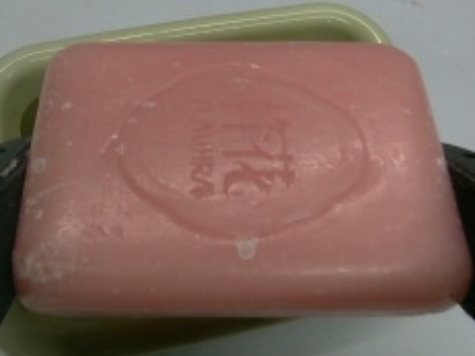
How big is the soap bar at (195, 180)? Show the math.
Actual span ~ 7.3 cm
Opposite edges: (27, 180), (449, 180)
Span in the image = 449 - 27 = 422 px
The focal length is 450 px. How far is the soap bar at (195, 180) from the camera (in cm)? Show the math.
Distance from the camera = focal length * actual span / span in the image = 450 * 7.3 / 422 = 7.8 cm
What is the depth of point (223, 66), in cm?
8.6
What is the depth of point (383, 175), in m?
0.075
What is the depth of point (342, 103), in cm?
8.2
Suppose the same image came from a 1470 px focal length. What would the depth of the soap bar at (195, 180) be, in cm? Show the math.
Distance from the camera = focal length * actual span / span in the image = 1470 * 7.3 / 422 = 25.4 cm
